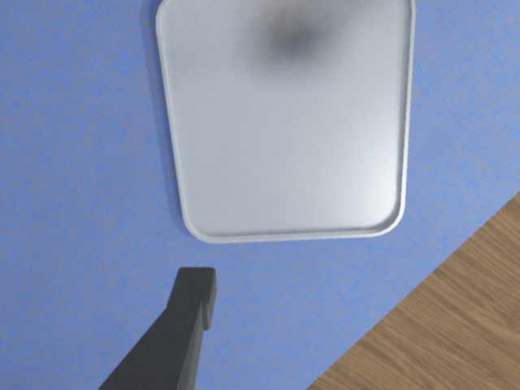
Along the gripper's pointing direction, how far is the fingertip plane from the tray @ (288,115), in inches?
That'd be 10.5 inches.
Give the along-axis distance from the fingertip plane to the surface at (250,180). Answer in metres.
That'd be 0.265 metres.
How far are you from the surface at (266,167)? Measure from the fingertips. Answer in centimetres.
Distance is 27.5 centimetres.
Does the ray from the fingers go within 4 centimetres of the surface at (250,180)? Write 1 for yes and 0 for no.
0
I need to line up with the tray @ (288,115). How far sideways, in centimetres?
From here, 1.2 centimetres left.
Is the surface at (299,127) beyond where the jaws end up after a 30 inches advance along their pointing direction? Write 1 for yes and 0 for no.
0
